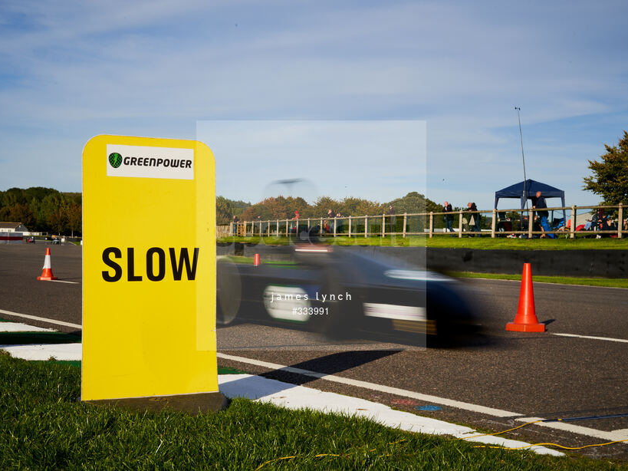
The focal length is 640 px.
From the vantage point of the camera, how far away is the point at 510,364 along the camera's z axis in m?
6.45

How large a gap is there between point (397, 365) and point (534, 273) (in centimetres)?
1355

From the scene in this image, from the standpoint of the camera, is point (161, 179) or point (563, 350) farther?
point (563, 350)

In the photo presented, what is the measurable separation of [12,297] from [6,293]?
0.85 m

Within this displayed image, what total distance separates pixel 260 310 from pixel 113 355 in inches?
216

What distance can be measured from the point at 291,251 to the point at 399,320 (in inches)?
60.9

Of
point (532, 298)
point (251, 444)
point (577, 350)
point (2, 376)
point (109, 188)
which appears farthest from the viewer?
point (532, 298)

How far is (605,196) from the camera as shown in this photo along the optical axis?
182 feet

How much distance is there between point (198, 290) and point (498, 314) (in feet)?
23.2

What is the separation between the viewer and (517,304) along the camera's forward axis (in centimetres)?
1183

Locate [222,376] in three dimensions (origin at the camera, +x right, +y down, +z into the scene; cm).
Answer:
(-80, 124, 566)

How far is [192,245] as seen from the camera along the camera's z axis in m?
4.39

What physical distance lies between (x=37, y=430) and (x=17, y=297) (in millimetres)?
9287

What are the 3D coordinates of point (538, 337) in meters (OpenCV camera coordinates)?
(2.86, 1.29, 8.19)

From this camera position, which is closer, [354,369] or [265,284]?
[354,369]

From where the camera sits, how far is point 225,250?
7718 millimetres

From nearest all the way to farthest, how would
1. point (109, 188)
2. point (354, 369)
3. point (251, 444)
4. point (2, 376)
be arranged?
point (251, 444) < point (109, 188) < point (2, 376) < point (354, 369)

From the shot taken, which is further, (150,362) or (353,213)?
(353,213)

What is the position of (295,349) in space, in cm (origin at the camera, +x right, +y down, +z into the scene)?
(-20, 127, 714)

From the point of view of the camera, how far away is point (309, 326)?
8609 millimetres

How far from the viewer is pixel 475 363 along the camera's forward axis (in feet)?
21.2

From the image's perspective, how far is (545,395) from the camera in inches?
206

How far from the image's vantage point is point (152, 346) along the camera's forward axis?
4.33 m
